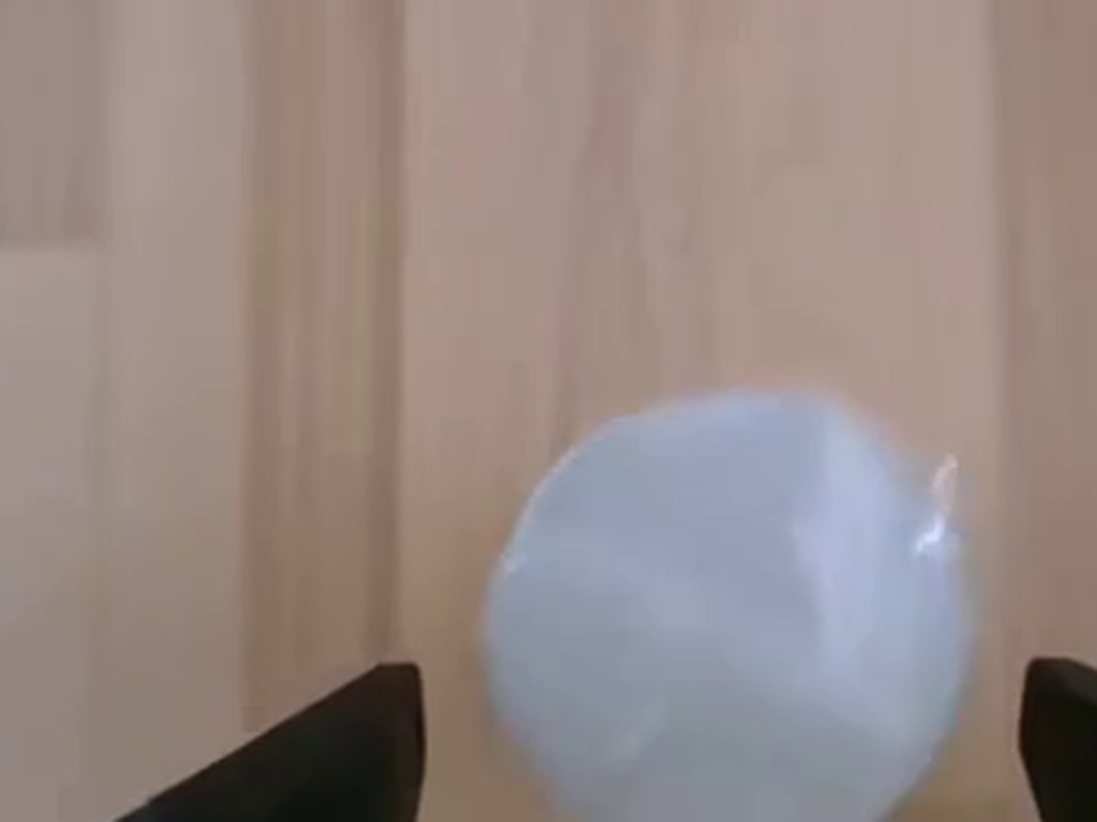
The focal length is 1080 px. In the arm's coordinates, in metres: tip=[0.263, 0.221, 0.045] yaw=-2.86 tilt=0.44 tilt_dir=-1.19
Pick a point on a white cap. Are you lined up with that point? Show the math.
White cap: pixel (734, 631)
Going straight down, the gripper lands at: (737, 709)
Offset right in the image ≈ -0.001 m
Offset up in the image ≈ 0.009 m
Image right, in the arm's axes = (cos(yaw), sin(yaw)) = (cos(-2.86), sin(-2.86)) = (-0.961, -0.278)
Image up, in the arm's axes = (-sin(yaw), cos(yaw)) = (0.278, -0.961)
Move = offset right × image right + offset up × image up = -0.001 × (-0.961, -0.278) + 0.009 × (0.278, -0.961) = (0.003, -0.008) m
New position = tip + move = (0.263, 0.221) + (0.003, -0.008) = (0.266, 0.213) m
Length of the move = √(0.003² + (-0.008)²) = 0.009 m
Lined up (within 0.02 m)? 0.009 < 0.02, so yes
